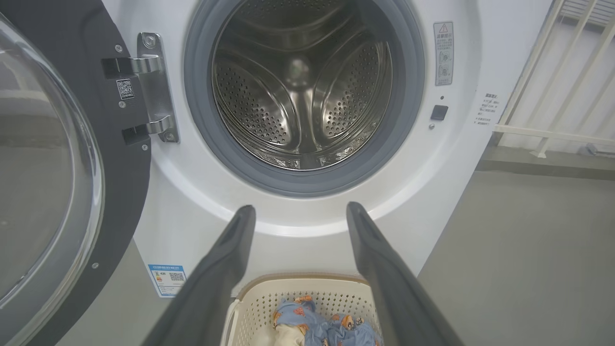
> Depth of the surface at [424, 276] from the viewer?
67.5 centimetres
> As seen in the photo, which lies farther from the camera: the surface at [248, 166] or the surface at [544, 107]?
the surface at [544, 107]
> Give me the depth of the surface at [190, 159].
37.2 centimetres
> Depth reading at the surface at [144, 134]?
29.9 centimetres
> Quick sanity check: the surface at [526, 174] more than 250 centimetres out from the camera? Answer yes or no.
no
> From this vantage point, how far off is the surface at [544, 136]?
137.3 centimetres
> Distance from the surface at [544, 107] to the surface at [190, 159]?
183.5 centimetres
